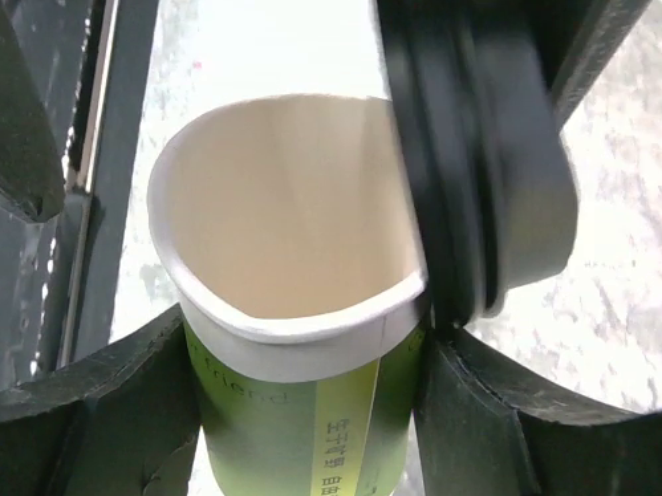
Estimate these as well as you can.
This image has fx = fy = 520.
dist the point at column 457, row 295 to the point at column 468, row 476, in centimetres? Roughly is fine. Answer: 3 cm
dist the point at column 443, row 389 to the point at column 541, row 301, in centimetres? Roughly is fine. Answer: 13 cm
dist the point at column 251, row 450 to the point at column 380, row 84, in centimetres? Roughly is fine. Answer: 18 cm
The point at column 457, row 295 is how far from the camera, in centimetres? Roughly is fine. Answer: 10 cm
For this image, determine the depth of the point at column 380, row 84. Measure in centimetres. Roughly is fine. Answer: 25 cm
